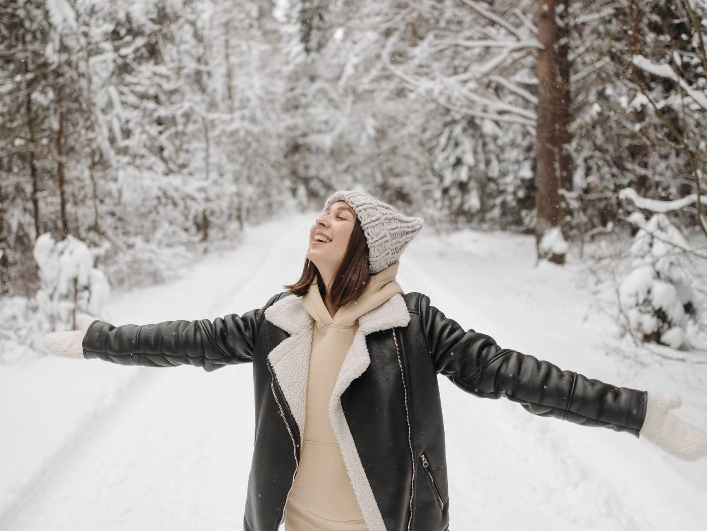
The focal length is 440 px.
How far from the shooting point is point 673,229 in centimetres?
506

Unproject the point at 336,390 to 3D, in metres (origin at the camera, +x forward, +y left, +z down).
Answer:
(1.52, 0.06, 0.44)

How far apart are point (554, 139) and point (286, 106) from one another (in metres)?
27.6

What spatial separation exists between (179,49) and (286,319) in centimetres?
1629

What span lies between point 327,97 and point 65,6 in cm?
2822

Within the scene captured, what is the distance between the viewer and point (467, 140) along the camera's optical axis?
53.5ft

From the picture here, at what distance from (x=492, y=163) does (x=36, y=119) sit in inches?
545

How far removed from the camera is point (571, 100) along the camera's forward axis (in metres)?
10.6

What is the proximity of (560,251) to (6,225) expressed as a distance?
41.2ft

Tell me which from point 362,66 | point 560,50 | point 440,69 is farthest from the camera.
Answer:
point 362,66

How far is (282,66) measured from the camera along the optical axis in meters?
32.2

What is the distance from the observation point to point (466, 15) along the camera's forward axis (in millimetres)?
11286

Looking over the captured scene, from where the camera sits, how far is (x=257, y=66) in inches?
1089

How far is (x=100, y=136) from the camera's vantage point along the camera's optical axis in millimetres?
8772

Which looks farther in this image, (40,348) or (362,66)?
(362,66)

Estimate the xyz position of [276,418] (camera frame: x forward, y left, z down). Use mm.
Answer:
(1649, 292, 583)

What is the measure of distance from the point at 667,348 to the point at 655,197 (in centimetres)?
507

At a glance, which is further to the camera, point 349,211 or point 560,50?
point 560,50

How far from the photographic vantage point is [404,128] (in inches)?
782

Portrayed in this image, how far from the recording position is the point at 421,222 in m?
1.91

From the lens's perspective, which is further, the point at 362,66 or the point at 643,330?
the point at 362,66

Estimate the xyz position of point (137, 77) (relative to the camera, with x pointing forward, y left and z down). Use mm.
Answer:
(11247, 5634, -4911)

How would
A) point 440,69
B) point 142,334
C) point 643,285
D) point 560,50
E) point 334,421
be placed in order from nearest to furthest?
point 334,421
point 142,334
point 643,285
point 560,50
point 440,69
